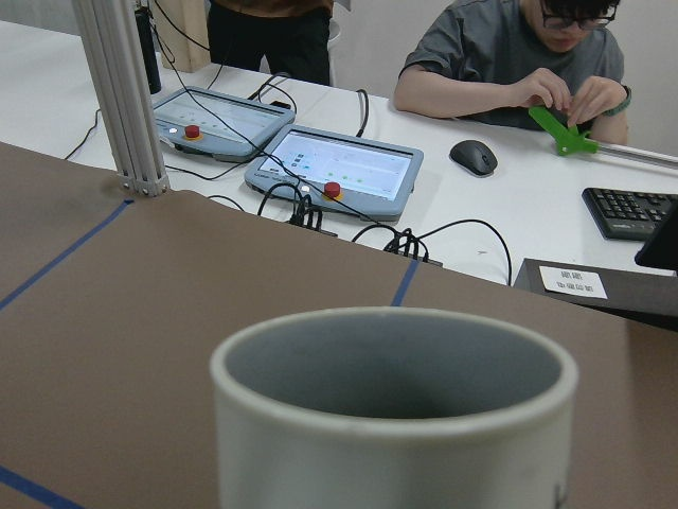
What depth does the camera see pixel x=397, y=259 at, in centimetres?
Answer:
Approximately 63 centimetres
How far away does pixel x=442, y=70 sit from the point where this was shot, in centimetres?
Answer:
Approximately 119 centimetres
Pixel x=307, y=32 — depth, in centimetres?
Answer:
Approximately 142 centimetres
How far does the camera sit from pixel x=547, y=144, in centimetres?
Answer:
Approximately 115 centimetres
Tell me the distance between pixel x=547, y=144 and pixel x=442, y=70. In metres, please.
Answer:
Approximately 0.31 metres
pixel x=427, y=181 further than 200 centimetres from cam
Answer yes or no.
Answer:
No
